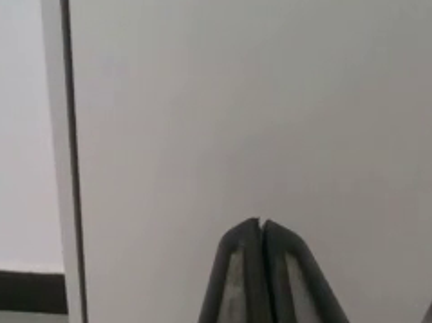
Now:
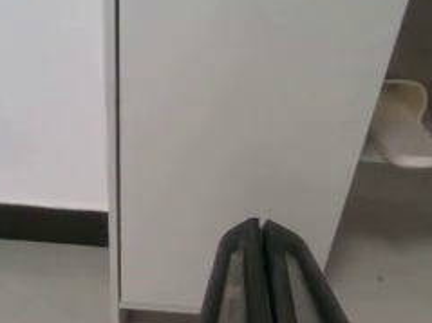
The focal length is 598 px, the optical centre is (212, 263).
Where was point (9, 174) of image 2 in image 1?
out of view
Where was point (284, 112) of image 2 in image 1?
[342, 190]
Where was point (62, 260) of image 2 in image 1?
out of view
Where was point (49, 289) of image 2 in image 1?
out of view
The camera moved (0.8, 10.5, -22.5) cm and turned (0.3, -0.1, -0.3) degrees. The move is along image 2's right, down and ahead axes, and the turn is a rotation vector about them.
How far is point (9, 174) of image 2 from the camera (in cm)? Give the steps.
Match in image 1: out of view, so can't triangulate
Estimated depth ≈ 95.3 cm
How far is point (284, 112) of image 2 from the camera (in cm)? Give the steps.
Match in image 1: (342, 190)
Lens distortion: small
Without the rotation = (342, 190) rotated by (-0.3, 0.1, 0.3) degrees = (343, 194)
Disparity in y = 194 − 112 = 82 px
Pixels from centre = 194 − 263 = -69 px
Depth = (focal length × move down − pixels from centre × move ahead) / disparity = (598 × 10.5 − (-69) × (-22.5)) / 82 = (6279 − 1552.5) / 82 = 4726.5 / 82 = 57.6 cm
